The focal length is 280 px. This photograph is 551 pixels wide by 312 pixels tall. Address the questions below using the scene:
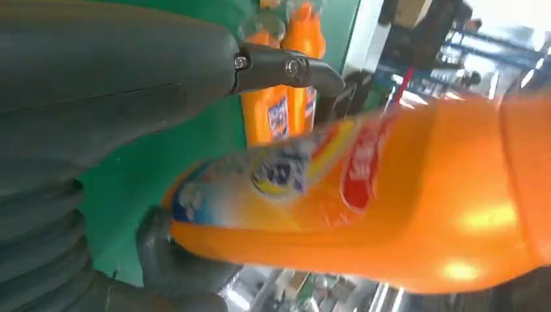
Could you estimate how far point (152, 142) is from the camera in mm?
309
